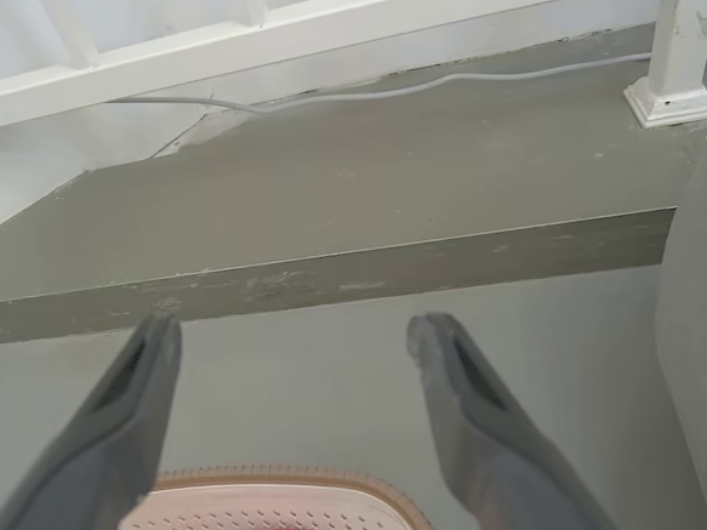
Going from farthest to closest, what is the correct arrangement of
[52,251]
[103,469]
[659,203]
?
[52,251] > [659,203] > [103,469]

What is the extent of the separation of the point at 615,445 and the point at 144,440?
488mm

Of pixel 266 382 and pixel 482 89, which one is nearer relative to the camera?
pixel 266 382

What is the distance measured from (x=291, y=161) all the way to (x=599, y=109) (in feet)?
1.16

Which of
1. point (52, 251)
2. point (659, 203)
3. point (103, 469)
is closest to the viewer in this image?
point (103, 469)

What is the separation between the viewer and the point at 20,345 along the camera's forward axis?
2.345ft

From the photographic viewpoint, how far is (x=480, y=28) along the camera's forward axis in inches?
31.12

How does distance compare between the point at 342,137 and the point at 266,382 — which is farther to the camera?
the point at 342,137

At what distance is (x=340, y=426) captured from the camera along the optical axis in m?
0.55

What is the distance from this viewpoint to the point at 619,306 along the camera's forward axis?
0.59 metres

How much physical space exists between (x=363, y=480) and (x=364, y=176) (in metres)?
0.41

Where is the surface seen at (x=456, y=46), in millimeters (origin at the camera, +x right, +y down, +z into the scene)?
(133, -286, 807)

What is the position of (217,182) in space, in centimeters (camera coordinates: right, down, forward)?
(-17.3, -10.6, 74.9)

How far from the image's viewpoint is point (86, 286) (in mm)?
655

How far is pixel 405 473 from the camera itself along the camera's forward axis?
0.51m

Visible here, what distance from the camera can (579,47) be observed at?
783 millimetres

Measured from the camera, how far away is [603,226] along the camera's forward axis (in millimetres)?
585

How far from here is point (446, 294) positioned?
2.086 feet

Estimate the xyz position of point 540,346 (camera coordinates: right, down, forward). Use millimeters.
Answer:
(171, 76, 571)

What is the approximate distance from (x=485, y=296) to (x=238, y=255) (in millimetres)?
262

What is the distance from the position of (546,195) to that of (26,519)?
1.969ft

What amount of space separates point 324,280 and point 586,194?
26.9 centimetres
